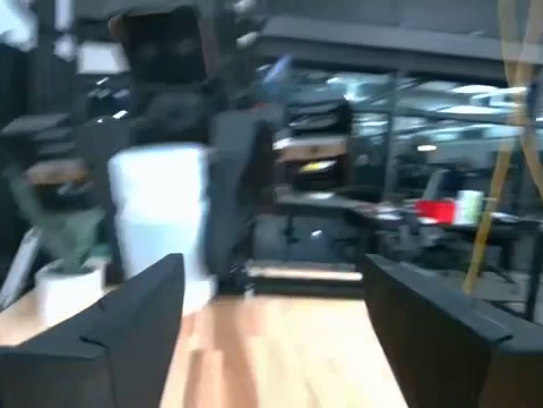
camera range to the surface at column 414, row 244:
348.8 centimetres.
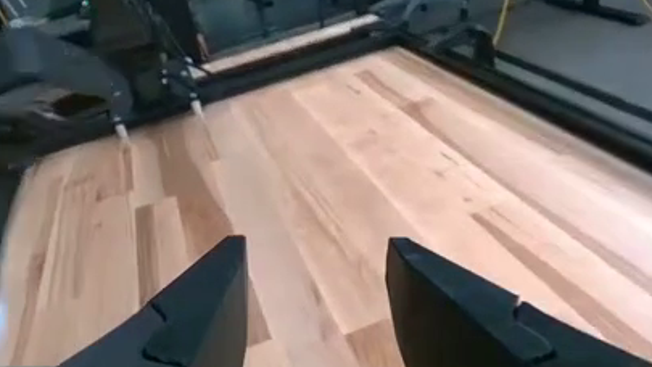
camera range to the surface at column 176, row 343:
6.2 centimetres.
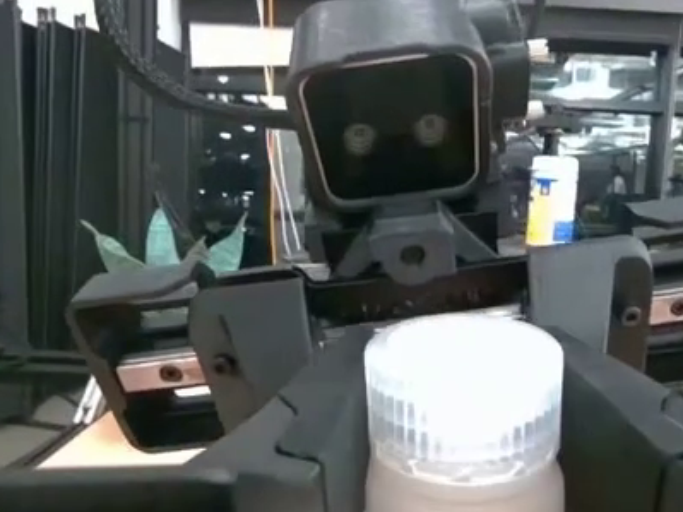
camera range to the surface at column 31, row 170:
277.4 centimetres.
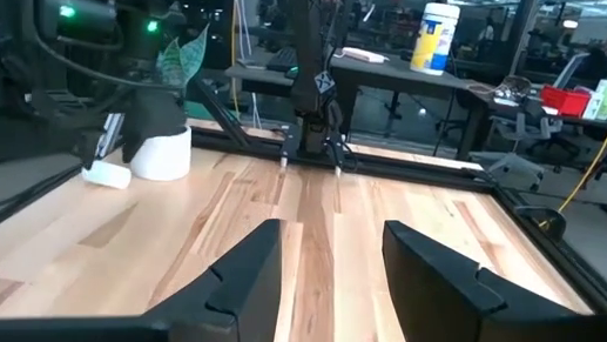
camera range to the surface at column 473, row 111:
268.4 centimetres.
